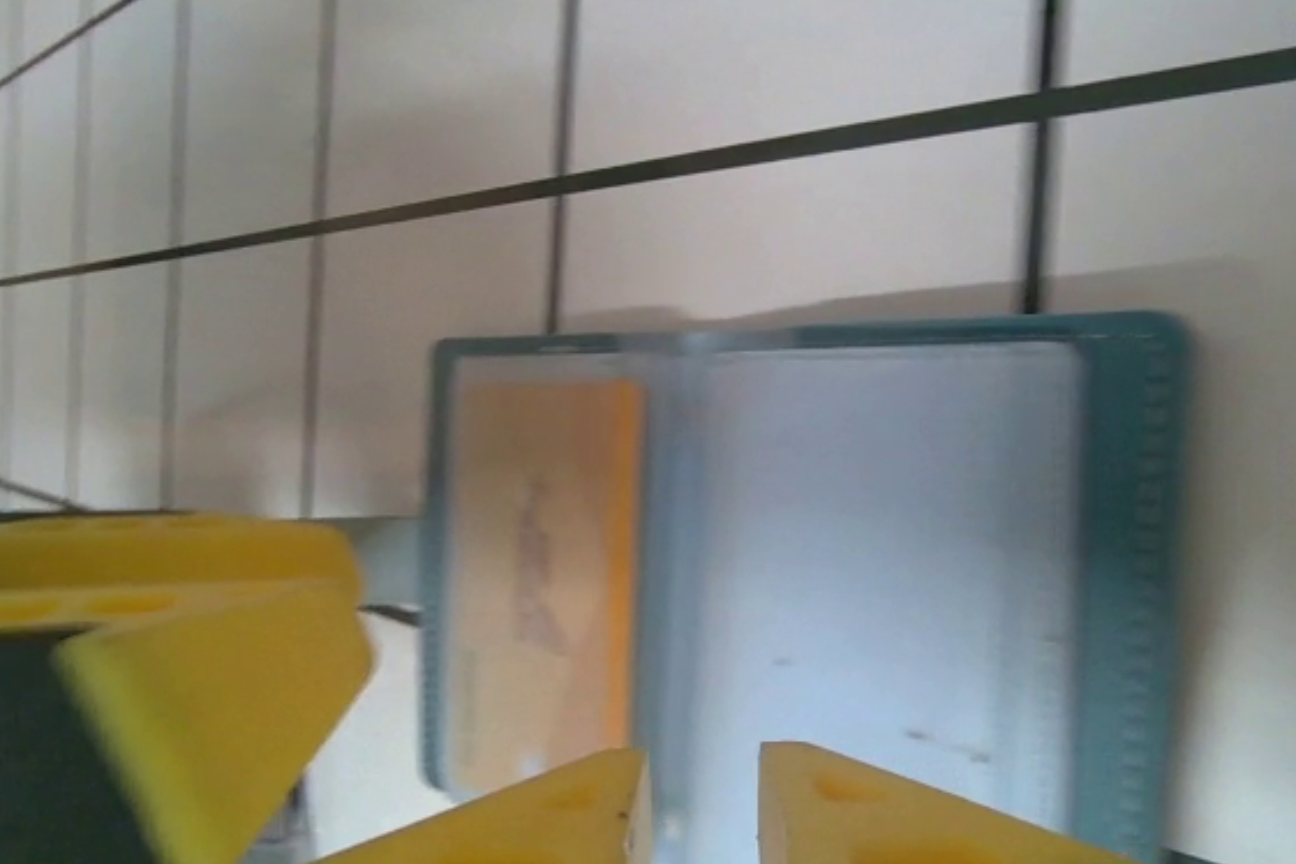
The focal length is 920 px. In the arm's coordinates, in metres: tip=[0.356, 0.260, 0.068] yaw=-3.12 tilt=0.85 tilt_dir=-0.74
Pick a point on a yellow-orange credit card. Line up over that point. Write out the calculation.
Yellow-orange credit card: pixel (544, 456)
Going straight down, the gripper lands at: (922, 713)
Gap right in the picture: about -0.076 m
Gap up in the picture: about 0.042 m
Picture right, in the arm's axes = (cos(yaw), sin(yaw)) = (cos(-3.12), sin(-3.12)) = (-1.000, -0.022)
Picture up, in the arm's axes = (-sin(yaw), cos(yaw)) = (0.022, -1.000)
Move = gap right * picture right + gap up * picture up = -0.076 * (-1.000, -0.022) + 0.042 * (0.022, -1.000) = (0.077, -0.040) m
New position = tip + move = (0.356, 0.260) + (0.077, -0.040) = (0.433, 0.220) m
Distance to move = sqrt(0.077^2 + (-0.040)^2) = 0.087 m
Lined up before the move (within 0.02 m)? 0.087 >= 0.02, so no
